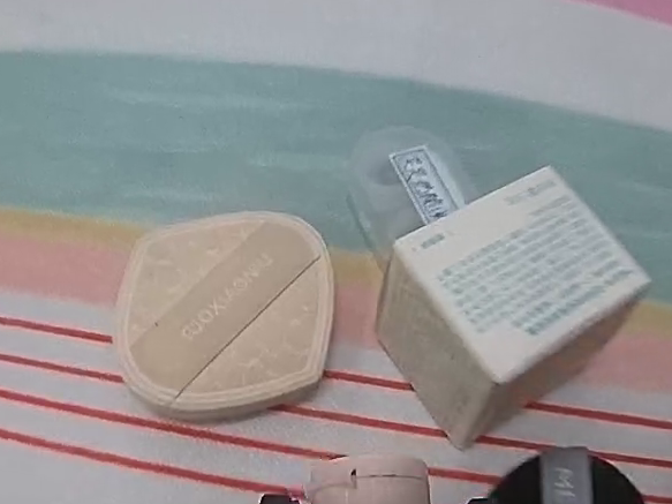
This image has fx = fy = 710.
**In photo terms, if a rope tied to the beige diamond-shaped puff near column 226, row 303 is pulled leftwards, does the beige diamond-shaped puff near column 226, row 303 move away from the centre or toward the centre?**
away from the centre

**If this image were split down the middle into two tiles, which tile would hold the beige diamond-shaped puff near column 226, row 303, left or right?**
left

